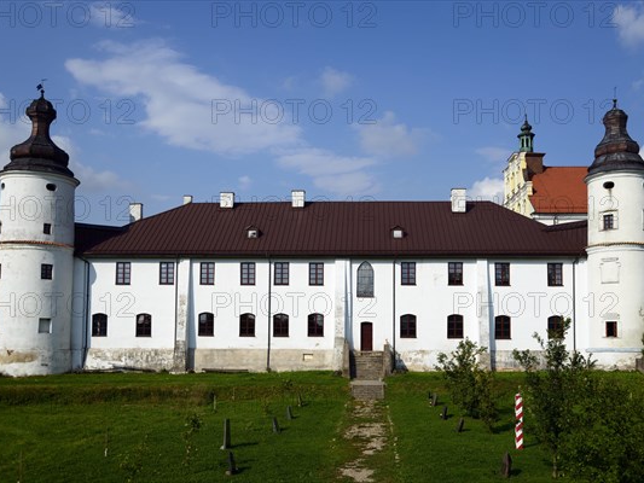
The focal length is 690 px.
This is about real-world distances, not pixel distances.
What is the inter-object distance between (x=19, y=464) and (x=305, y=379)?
1591cm

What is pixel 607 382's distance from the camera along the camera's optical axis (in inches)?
628

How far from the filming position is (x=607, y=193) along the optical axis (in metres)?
35.6

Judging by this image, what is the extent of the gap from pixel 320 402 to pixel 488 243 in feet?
48.2

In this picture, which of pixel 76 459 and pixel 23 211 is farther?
pixel 23 211

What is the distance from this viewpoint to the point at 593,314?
35.6m

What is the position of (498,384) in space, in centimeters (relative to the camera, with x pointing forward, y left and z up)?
(2968, -762, -619)

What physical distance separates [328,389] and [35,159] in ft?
65.3

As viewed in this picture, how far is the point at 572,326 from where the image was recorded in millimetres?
36195

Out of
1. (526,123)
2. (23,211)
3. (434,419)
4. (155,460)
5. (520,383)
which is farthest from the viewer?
(526,123)

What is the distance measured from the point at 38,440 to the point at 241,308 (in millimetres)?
17127

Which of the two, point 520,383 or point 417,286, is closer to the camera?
point 520,383

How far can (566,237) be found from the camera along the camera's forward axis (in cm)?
3760

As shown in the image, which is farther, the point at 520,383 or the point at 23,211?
the point at 23,211

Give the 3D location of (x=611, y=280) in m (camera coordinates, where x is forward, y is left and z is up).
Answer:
(34.99, -14.80, -2.01)

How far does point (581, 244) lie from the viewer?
36.9 meters

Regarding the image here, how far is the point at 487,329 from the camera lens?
36.1 meters

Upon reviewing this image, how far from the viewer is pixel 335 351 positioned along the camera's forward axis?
36.3m

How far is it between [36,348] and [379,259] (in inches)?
729

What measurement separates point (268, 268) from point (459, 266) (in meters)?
10.4

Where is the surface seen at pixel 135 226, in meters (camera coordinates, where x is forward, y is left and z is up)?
(40.38, 10.87, 0.88)

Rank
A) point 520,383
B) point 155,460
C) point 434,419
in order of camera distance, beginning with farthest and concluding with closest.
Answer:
point 520,383, point 434,419, point 155,460

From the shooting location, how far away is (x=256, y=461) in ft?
59.5
